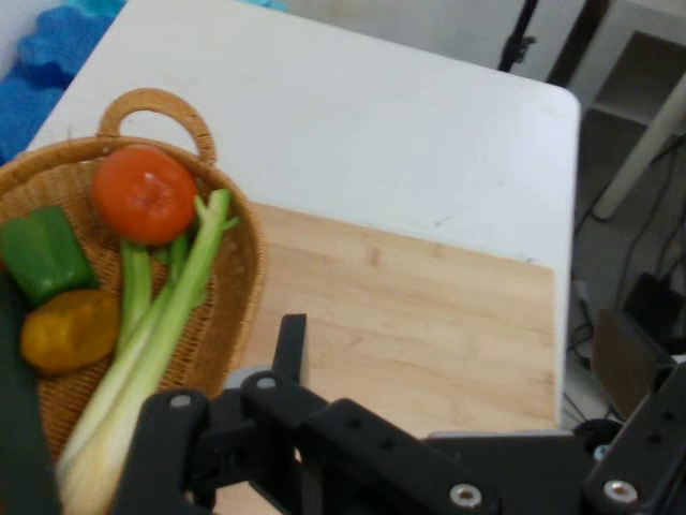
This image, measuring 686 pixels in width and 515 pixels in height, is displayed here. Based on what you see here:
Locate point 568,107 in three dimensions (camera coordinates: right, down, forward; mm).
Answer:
(294, -195, 856)

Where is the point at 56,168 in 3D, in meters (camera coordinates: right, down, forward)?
(-0.266, -0.081, 0.606)

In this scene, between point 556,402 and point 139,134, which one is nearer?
point 556,402

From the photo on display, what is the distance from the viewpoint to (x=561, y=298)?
67.5cm

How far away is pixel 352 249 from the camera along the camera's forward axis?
26.22 inches

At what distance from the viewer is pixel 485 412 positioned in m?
0.588

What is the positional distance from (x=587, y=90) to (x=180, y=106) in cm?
102.2

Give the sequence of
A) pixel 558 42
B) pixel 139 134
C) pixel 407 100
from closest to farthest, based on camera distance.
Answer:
pixel 139 134, pixel 407 100, pixel 558 42

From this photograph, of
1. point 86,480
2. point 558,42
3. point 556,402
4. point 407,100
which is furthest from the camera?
point 558,42

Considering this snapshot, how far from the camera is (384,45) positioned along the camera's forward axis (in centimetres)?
88.1

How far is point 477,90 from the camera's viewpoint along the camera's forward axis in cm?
85.4

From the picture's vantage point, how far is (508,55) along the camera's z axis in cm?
102.5

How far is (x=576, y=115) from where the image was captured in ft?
2.780

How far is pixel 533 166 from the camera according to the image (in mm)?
787

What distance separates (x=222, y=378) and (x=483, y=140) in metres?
0.469

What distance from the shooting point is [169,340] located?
20.89 inches

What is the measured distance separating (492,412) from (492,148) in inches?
13.65

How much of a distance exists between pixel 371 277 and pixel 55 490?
0.336 meters

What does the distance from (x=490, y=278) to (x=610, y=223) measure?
937 mm

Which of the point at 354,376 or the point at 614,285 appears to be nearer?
the point at 354,376

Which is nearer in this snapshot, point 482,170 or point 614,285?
point 482,170

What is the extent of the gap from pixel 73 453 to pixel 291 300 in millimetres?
232

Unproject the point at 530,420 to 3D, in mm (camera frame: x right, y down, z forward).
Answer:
(168, 148, 590)
